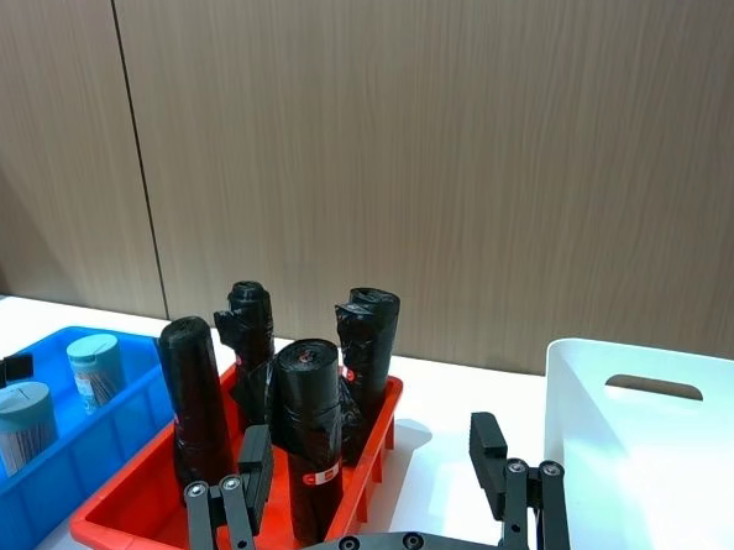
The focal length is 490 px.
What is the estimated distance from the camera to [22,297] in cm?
84.6

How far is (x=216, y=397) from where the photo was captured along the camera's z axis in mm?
387

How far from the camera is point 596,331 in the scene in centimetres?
57.5

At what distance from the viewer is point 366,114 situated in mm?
567

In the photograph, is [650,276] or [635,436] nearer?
[635,436]

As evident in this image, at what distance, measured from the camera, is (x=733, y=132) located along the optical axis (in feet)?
1.54

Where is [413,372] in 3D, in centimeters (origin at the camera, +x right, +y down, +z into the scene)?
(6.0, 12.6, 62.8)

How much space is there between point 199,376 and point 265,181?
33.2cm

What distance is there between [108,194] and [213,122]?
219 millimetres

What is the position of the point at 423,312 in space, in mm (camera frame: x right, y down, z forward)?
(73, 48, 632)

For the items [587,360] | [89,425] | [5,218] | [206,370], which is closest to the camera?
[206,370]

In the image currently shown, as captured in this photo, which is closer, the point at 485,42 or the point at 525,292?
the point at 485,42

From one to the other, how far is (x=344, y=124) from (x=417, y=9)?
144 mm

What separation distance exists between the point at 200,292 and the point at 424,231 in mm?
355

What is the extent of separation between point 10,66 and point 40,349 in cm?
43.3

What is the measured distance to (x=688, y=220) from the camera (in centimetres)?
50.7

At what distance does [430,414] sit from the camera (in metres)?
0.54

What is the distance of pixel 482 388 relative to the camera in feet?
1.93

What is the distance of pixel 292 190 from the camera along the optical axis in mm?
628

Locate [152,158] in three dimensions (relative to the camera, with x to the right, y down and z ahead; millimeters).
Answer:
(-299, -162, 673)

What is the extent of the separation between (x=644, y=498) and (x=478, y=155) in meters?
0.37

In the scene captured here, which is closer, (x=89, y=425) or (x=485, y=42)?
(x=89, y=425)

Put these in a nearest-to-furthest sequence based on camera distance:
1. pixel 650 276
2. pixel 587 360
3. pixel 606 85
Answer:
pixel 587 360, pixel 606 85, pixel 650 276
